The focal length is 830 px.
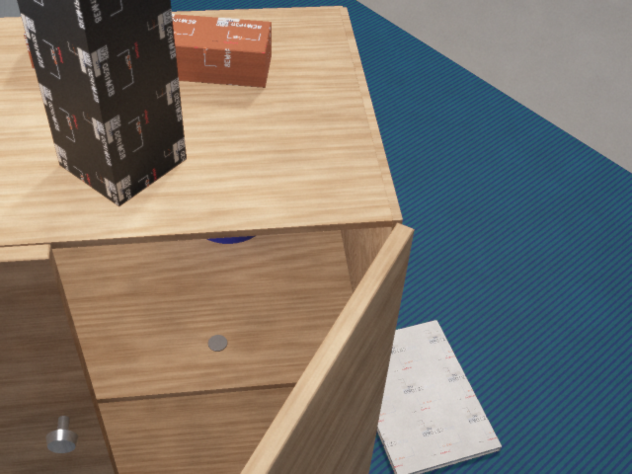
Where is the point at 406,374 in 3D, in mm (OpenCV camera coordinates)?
(114, 173, 1046)

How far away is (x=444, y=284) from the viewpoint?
1.160 metres

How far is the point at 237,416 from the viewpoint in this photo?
3.282 ft

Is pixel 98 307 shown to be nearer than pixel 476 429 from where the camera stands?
Yes

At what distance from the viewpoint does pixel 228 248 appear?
2.929 feet

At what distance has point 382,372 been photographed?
29.32 inches

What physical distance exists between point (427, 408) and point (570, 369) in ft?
0.671

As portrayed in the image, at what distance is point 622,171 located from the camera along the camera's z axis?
4.369 feet

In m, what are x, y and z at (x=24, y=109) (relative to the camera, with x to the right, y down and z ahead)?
(-0.246, -0.108, 0.701)

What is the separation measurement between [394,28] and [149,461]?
0.965 meters

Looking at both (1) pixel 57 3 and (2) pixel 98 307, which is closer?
(1) pixel 57 3

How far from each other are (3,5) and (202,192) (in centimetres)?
104.2

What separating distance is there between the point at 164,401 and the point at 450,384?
1.161 ft

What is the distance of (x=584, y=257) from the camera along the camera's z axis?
120.4cm

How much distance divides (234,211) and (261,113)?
0.119 metres

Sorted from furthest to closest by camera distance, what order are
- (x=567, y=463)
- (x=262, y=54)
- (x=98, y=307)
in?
(x=567, y=463), (x=98, y=307), (x=262, y=54)

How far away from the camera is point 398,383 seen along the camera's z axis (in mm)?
1036

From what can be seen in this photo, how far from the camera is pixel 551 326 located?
111.8cm

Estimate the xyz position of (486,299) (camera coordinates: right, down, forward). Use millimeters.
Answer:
(235, 86, 1145)

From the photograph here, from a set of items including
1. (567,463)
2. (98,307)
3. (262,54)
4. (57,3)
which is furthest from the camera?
(567,463)

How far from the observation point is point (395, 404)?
1.016m

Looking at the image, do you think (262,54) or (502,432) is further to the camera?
(502,432)

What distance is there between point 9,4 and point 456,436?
1.099 metres
